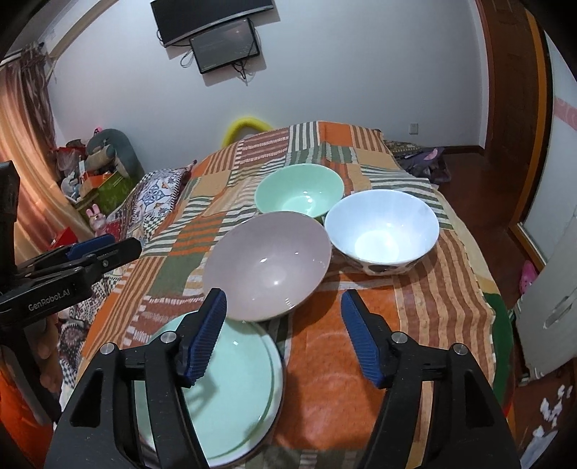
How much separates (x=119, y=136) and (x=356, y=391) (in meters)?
1.88

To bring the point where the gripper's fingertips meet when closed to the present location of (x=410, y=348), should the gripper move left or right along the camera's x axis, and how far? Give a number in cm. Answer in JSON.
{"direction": "right", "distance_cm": 4.8}

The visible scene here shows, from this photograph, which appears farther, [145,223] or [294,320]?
[145,223]

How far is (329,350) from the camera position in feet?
0.65

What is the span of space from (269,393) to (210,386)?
0.250 feet

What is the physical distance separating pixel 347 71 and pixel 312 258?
1452 mm

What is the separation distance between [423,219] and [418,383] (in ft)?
0.81

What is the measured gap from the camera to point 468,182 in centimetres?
116.8

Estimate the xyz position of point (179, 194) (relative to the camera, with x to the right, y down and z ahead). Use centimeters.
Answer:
(-38.8, -17.0, 76.2)

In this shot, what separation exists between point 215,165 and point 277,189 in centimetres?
46.9

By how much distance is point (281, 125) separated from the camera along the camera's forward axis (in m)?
1.37

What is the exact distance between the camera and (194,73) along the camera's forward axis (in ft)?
3.50

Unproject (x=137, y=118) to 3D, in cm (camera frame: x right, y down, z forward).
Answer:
(-107.4, -89.8, 120.6)

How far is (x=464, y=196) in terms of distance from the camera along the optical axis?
1091 millimetres

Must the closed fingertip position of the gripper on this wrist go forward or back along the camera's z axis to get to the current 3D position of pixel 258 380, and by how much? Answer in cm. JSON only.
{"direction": "forward", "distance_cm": 5.1}

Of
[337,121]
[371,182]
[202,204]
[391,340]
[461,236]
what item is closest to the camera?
[391,340]

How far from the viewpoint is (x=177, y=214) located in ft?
2.10

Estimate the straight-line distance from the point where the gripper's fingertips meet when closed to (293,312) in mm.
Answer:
122

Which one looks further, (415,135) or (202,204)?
(415,135)

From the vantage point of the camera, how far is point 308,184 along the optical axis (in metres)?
0.39

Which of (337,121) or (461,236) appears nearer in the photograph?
(461,236)

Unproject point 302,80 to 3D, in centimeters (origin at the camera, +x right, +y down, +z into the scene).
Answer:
(12.8, -101.0, 115.6)

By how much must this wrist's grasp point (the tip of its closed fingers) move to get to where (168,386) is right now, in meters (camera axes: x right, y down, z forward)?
(-0.037, 0.010, -0.077)

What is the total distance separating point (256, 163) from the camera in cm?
68.1

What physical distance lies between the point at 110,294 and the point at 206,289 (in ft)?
1.22

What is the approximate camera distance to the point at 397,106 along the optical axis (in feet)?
4.08

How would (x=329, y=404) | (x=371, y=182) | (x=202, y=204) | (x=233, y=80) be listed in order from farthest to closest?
(x=233, y=80)
(x=202, y=204)
(x=371, y=182)
(x=329, y=404)
